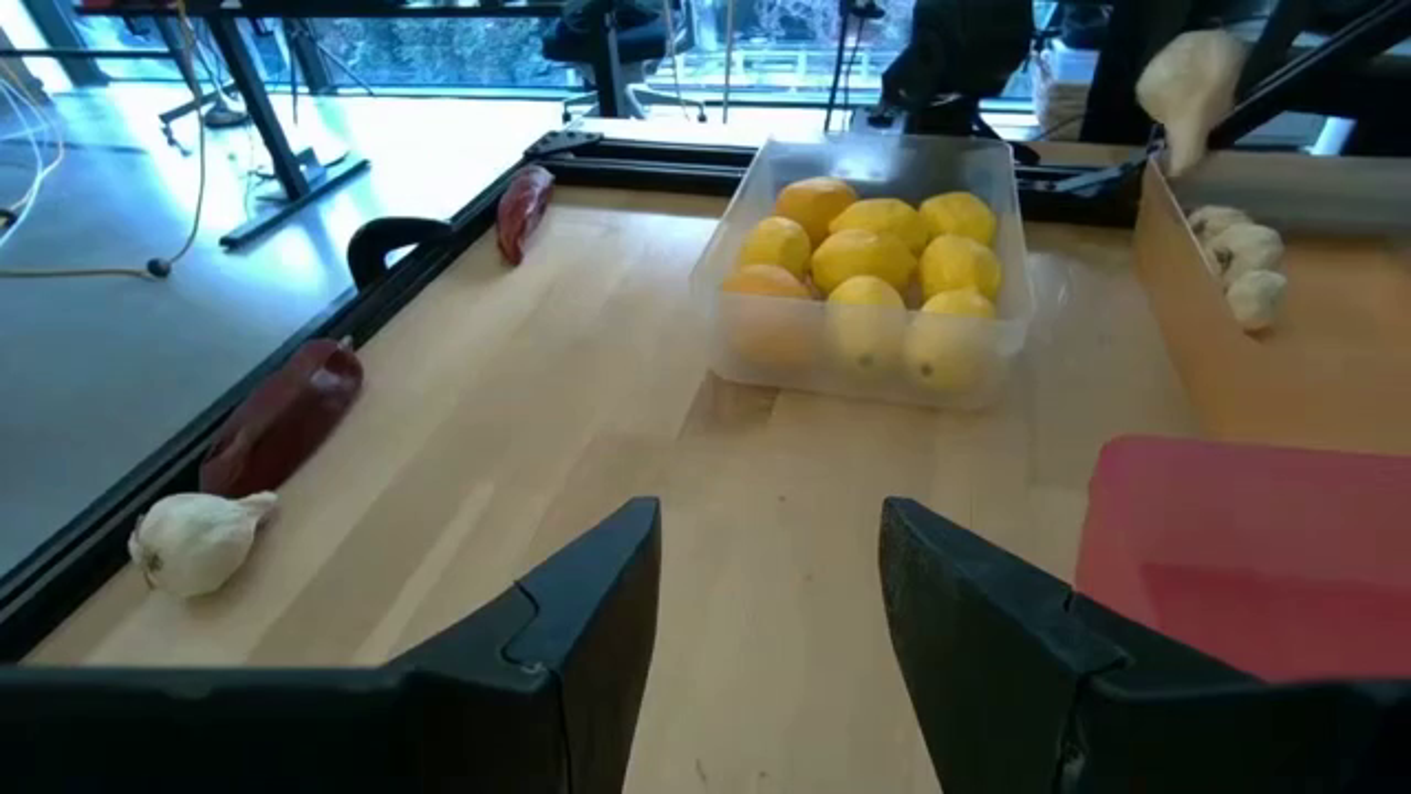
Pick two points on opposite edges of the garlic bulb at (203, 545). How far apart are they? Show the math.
Real size ≈ 4.4 cm
Edge pixels: (202, 494), (204, 591)
Size in the image = √((204 - 202)² + (591 - 494)²) = 97 px
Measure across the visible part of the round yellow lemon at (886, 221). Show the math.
Real size ≈ 6.0 cm
Edge pixels: (844, 211), (928, 231)
Size in the image = √((928 - 844)² + (231 - 211)²) = 86 px
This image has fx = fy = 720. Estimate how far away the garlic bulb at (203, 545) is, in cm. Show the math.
Distance from the camera = focal length · real size / size in the image = 720 · 4.4 / 97 = 32.7 cm
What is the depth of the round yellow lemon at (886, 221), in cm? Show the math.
Distance from the camera = focal length · real size / size in the image = 720 · 6.0 / 86 = 50.2 cm
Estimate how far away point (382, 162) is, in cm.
309.3
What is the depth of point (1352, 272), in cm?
49.4
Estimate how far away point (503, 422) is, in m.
0.420
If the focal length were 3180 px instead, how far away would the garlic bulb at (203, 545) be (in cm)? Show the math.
Distance from the camera = focal length · real size / size in the image = 3180 · 4.4 / 97 = 144.2 cm
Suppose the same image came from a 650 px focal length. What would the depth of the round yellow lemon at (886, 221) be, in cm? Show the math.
Distance from the camera = focal length · real size / size in the image = 650 · 6.0 / 86 = 45.3 cm
